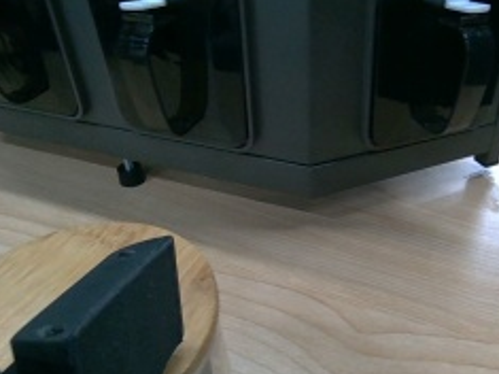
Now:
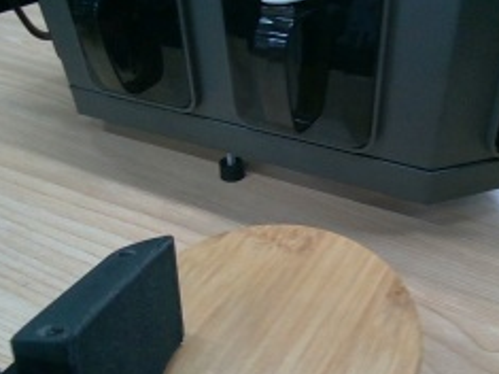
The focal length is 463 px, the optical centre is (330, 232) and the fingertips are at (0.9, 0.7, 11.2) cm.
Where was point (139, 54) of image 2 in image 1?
[18, 63]
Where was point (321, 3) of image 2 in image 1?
[192, 8]
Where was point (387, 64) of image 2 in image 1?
[253, 66]
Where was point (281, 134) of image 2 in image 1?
[168, 138]
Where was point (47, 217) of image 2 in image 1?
out of view
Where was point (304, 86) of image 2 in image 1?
[185, 88]
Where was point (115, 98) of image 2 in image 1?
[5, 109]
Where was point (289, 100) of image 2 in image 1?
[161, 104]
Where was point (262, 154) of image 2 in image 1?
[155, 158]
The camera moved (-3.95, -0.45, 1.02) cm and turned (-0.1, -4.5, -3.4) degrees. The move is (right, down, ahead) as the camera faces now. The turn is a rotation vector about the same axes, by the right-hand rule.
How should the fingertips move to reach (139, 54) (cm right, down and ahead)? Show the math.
Same point in image 1: (18, 63)
Lens distortion: small
Without the rotation = (18, 63) rotated by (0.1, 4.5, 3.4) degrees = (78, 54)
Parallax in x = 78 - 139 = -61 px
Pixels from centre = 78 - 330 = -252 px
Depth = (focal length · move right - pixels from centre · move ahead) / parallax = (463 · (-3.95) - (-252) · 1.02) / (-61) = (-1828.85 - (-257.04)) / (-61) = -1571.81 / (-61) = 25.8 cm
Right of the camera ≈ -10.7 cm
Down from the camera ≈ -10.0 cm
Offset = (right, down, depth) - fingertips = (-10.7, -10.0, 25.8) - (0.9, 0.7, 11.2) = (-11.6, -10.7, 14.6) cm
Would the fingertips close on that exact spot? no
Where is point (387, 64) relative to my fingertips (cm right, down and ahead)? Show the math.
Same point in image 1: (253, 66)
Lens distortion: small
Without the rotation = (253, 66) rotated by (0.1, 4.5, 3.4) degrees = (300, 63)
Parallax in x = 300 - 387 = -87 px
Pixels from centre = 300 - 330 = -30 px
Depth = (focal length · move right - pixels from centre · move ahead) / parallax = (463 · (-3.95) - (-30) · 1.02) / (-87) = (-1828.85 - (-30.6)) / (-87) = -1798.25 / (-87) = 20.7 cm
Right of the camera = (x - centre x) · depth / focal length = (387 - 330) · 20.7 / 463 = 2.5 cm
Down from the camera = (y - centre y) · depth / focal length = (64 - 232) · 20.7 / 463 = -7.5 cm
Offset = (right, down, depth) - fingertips = (2.5, -7.5, 20.7) - (0.9, 0.7, 11.2) = (1.6, -8.2, 9.5) cm
Would the fingertips close on that exact spot? no
